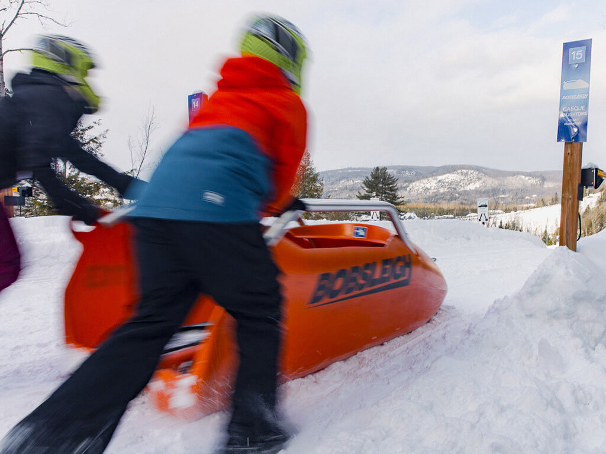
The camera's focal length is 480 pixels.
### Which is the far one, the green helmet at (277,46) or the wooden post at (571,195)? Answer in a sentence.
Between the green helmet at (277,46) and the wooden post at (571,195), the object deeper in the scene is the wooden post.

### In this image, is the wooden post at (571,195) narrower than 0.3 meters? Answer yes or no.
Yes.

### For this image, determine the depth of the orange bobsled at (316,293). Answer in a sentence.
Measured from the camera, the orange bobsled at (316,293) is 186.0 centimeters away.

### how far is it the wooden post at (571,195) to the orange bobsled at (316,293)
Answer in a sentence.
Measured point to point, the wooden post at (571,195) and the orange bobsled at (316,293) are 398.0 centimeters apart.

